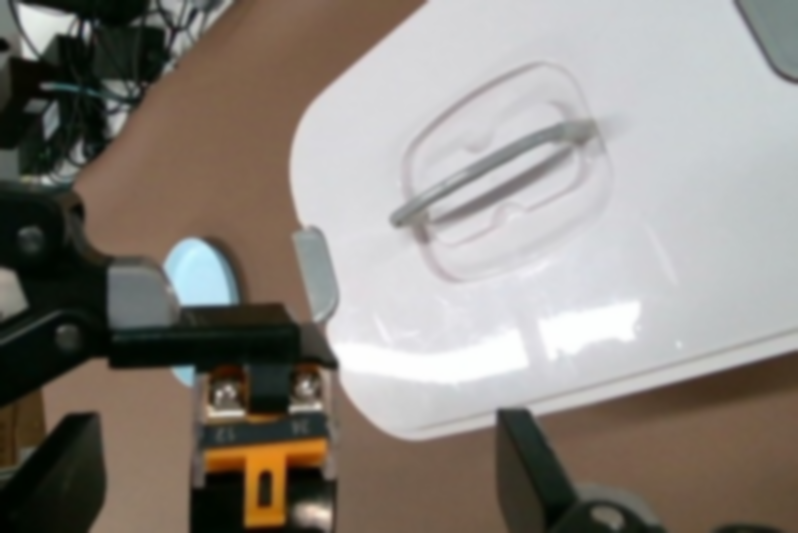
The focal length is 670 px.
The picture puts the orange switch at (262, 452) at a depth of 14.0 cm.
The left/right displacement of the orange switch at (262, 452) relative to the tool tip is 0.6 cm left.
